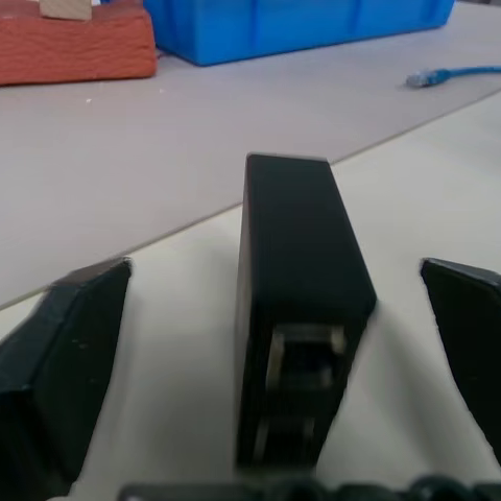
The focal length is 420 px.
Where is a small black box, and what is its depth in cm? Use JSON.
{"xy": [297, 287], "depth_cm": 6.3}
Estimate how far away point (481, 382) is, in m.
0.078
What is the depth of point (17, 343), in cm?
6.3
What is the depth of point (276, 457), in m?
0.084
